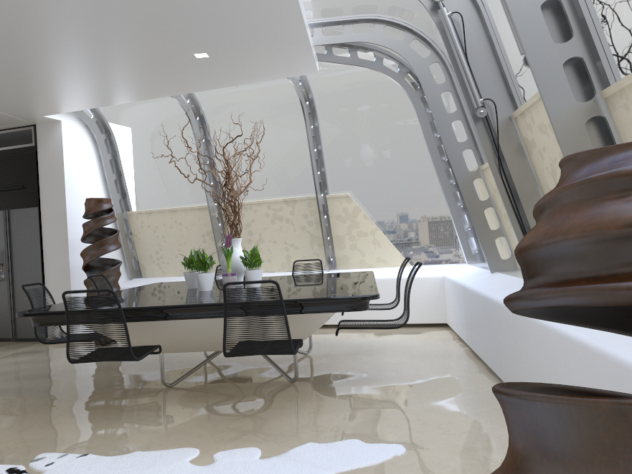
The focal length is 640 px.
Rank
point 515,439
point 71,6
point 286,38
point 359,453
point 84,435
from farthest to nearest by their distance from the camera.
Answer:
point 286,38 > point 71,6 > point 84,435 > point 359,453 > point 515,439

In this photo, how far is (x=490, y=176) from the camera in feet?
19.0

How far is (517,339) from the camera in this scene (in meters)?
4.02

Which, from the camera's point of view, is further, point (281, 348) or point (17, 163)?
point (17, 163)

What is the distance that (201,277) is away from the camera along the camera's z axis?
5347 millimetres

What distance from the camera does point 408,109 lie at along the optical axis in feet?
25.5

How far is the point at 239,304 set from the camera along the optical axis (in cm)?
380

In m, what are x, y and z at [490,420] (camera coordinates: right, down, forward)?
(1.03, 1.09, 3.81)

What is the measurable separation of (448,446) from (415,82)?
509 cm

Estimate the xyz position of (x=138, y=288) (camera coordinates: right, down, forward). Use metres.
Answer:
(-1.77, 0.51, 6.28)

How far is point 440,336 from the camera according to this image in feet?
23.0

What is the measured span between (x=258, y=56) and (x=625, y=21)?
3865mm

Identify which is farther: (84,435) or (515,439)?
(84,435)

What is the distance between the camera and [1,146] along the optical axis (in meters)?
9.82

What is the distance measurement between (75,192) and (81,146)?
66 cm

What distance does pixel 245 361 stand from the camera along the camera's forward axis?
6.14 meters

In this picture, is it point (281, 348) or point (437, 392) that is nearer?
point (281, 348)

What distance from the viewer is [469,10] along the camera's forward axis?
450cm

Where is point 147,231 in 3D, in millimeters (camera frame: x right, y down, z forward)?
(-2479, -84, 9276)

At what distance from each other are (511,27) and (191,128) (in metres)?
5.78

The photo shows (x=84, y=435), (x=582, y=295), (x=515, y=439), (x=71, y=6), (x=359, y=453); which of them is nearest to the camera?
(x=582, y=295)

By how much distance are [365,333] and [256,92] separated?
331 cm

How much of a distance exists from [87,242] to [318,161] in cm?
312
